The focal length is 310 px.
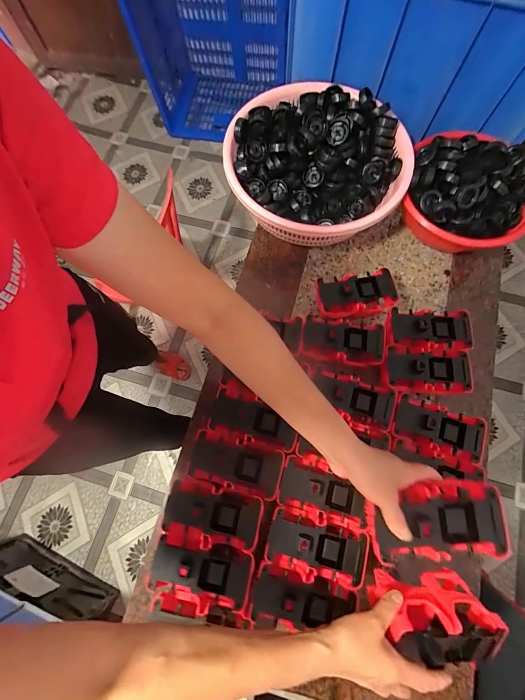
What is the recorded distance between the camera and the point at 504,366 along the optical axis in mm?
1313

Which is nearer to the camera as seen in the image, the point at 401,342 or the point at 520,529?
the point at 401,342

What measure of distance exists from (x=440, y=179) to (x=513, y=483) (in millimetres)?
1125

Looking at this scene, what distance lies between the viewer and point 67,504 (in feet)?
3.913

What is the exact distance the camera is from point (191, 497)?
50.6cm

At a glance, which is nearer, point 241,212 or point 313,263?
point 313,263

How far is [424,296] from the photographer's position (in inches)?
28.17

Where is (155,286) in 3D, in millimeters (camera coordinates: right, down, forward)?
(-86, -52, 253)

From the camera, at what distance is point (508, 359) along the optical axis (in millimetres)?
1318

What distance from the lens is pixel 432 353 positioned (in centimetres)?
58.6

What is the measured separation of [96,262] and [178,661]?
35.1cm

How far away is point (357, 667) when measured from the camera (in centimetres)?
32.6

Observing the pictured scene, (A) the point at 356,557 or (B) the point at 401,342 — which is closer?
(A) the point at 356,557

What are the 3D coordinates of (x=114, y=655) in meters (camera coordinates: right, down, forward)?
(-0.126, 0.261, 0.266)

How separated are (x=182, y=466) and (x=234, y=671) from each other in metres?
0.319

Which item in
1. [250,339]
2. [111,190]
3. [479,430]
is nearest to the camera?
[111,190]

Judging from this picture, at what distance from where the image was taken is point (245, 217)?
1459 millimetres

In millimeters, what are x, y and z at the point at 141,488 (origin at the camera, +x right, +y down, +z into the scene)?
(-461, 527, 1188)

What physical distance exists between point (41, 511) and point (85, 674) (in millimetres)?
1213

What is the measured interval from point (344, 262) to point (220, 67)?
1.685 m

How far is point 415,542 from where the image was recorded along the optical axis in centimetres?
35.8

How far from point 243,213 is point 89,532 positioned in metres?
1.455

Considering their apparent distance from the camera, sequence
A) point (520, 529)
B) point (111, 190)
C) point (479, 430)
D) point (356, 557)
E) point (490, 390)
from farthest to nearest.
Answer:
1. point (520, 529)
2. point (490, 390)
3. point (479, 430)
4. point (356, 557)
5. point (111, 190)
